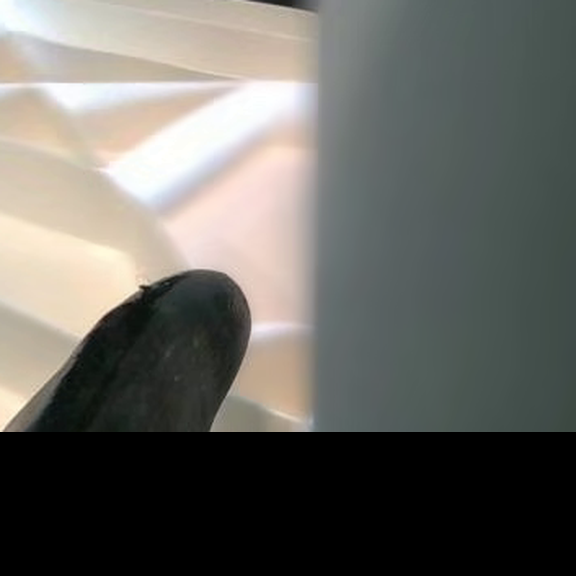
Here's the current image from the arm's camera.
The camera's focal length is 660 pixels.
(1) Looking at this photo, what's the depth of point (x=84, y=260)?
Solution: 218 millimetres
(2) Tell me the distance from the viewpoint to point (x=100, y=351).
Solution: 72 millimetres
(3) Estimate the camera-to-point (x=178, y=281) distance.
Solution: 87 millimetres
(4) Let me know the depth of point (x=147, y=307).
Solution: 79 millimetres
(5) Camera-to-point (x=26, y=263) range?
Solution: 215 millimetres
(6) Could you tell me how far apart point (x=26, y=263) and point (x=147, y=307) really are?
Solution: 151 millimetres
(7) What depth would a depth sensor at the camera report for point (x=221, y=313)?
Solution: 89 millimetres
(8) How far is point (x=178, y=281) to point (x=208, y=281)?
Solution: 4 millimetres
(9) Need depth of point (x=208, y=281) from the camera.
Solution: 90 millimetres
